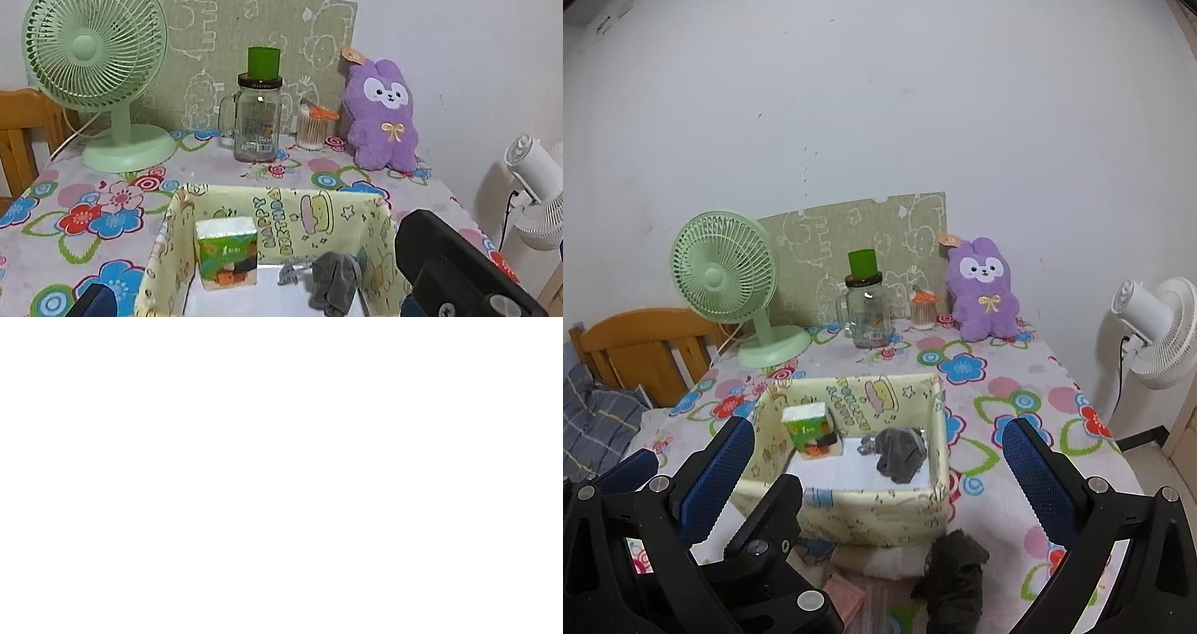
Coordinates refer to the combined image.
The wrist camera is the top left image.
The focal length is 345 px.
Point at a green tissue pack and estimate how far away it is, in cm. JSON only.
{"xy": [227, 252], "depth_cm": 29.4}
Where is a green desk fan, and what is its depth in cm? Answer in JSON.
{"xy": [95, 61], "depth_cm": 39.1}
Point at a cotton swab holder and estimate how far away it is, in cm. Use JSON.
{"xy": [316, 129], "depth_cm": 61.4}
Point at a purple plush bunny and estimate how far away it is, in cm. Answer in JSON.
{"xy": [382, 117], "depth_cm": 56.2}
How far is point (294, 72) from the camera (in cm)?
64.3
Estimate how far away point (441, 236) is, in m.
0.073
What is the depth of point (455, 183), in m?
0.785
